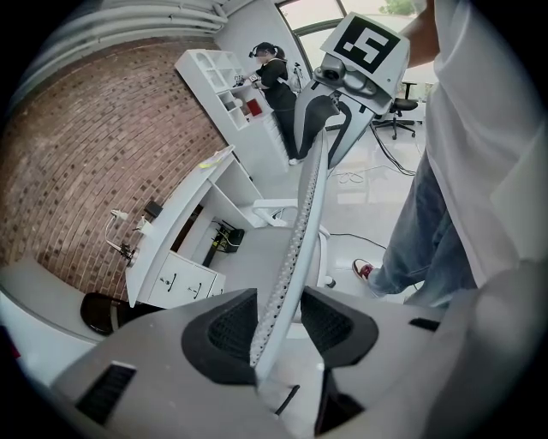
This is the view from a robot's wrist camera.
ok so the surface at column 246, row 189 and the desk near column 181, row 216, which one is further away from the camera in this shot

The surface at column 246, row 189

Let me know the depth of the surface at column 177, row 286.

59.6 centimeters

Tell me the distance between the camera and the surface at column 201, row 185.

72.6 centimeters

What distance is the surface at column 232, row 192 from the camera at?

133.7 centimeters

